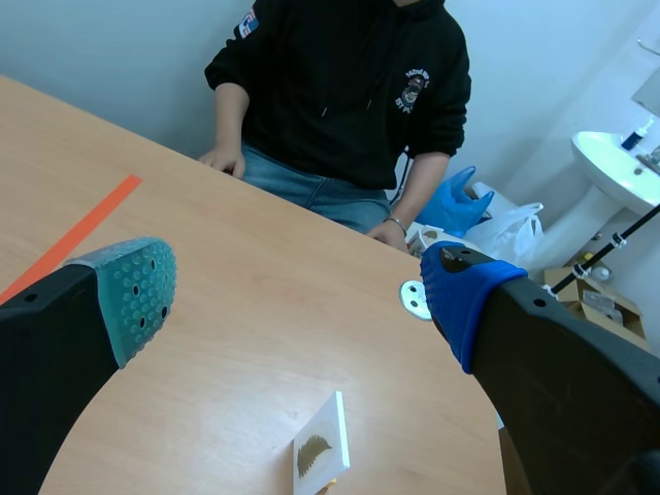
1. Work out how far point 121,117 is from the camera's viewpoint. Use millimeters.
1060
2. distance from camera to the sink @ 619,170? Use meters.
1.711
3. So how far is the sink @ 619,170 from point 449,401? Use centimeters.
167.9
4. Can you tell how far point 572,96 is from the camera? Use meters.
1.927
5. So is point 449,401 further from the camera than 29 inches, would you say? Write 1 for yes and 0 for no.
0
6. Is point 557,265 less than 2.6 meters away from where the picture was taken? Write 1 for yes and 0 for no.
1
